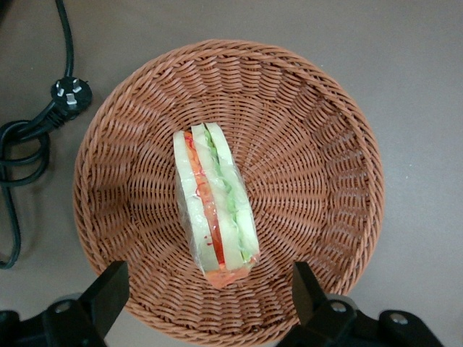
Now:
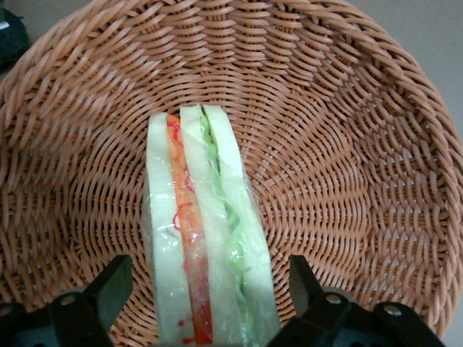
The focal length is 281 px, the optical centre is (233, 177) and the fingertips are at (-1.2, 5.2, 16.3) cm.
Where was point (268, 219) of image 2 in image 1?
[255, 192]
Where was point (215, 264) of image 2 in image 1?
[220, 210]
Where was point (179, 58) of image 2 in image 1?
[187, 93]
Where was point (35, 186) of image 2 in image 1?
[109, 185]
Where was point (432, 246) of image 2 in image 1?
[363, 198]
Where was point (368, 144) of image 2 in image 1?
[319, 134]
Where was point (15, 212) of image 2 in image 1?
[101, 202]
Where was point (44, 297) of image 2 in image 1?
[122, 251]
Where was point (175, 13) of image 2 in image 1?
[181, 70]
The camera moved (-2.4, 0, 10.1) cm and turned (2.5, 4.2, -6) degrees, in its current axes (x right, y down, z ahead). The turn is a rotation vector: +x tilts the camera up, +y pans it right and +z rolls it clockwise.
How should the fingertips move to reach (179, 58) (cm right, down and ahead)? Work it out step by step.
Match in image 1: (187, 93)
Lens distortion: small
Without the rotation = (187, 93) rotated by (-2.5, -4.2, 6) degrees = (175, 100)
Disparity in y = 100 − 58 = 42 px
Pixels from centre = 100 − 177 = -77 px
Depth = (focal length × move down − pixels from centre × move ahead) / disparity = (281 × 0 − (-77) × 10.1) / 42 = (0 − (-777.7)) / 42 = 777.7 / 42 = 18.5 cm
Right of the camera = (x − centre x) × depth / focal length = (179 − 233) × 18.5 / 281 = -3.6 cm
Down from the camera = (y − centre y) × depth / focal length = (58 − 177) × 18.5 / 281 = -7.8 cm
Offset = (right, down, depth) − fingertips = (-3.6, -7.8, 18.5) − (-1.2, 5.2, 16.3) = (-2.4, -13.0, 2.2) cm
Between the fingers? no
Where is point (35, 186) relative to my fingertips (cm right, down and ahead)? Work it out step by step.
Match in image 1: (109, 185)
Lens distortion: small
Without the rotation = (109, 185) rotated by (-2.5, -4.2, 6) degrees = (83, 183)
Disparity in x = 83 − 35 = 48 px
Pixels from centre = 83 − 233 = -150 px
Depth = (focal length × move right − pixels from centre × move ahead) / disparity = (281 × (-2.4) − (-150) × 10.1) / 48 = (-674.4 − (-1515)) / 48 = 840.6 / 48 = 17.5 cm
Right of the camera = (x − centre x) × depth / focal length = (35 − 233) × 17.5 / 281 = -12.3 cm
Down from the camera = (y − centre y) × depth / focal length = (186 − 177) × 17.5 / 281 = 0.6 cm
Offset = (right, down, depth) − fingertips = (-12.3, 0.6, 17.5) − (-1.2, 5.2, 16.3) = (-11.1, -4.6, 1.2) cm
Between the fingers? no
